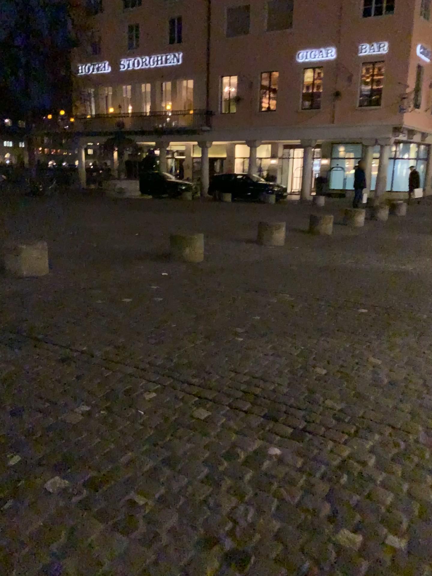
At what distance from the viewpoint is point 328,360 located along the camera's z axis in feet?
10.8

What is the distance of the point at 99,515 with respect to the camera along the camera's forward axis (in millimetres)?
1787

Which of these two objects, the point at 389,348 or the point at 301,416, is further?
the point at 389,348

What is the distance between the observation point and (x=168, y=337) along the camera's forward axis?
3.70 metres

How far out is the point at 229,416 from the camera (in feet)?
8.25

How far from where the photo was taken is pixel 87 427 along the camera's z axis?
7.83 ft

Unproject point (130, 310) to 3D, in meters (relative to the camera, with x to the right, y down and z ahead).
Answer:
(-0.78, 0.27, 4.42)

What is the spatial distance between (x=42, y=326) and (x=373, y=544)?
3.10m

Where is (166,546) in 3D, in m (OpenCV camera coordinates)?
(-0.17, 0.91, 1.64)

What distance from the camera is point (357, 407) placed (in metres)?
2.64

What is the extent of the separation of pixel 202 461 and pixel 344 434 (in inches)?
29.0

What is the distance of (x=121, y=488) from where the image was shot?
194 centimetres

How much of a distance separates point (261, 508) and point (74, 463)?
0.84 meters

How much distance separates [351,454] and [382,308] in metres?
2.62

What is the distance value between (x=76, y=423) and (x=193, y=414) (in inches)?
23.6

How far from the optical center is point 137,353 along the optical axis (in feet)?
11.1

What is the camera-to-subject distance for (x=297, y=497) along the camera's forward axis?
6.22ft

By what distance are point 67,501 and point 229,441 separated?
2.55 feet

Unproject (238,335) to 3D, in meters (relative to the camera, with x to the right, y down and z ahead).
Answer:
(0.19, 0.43, 3.79)
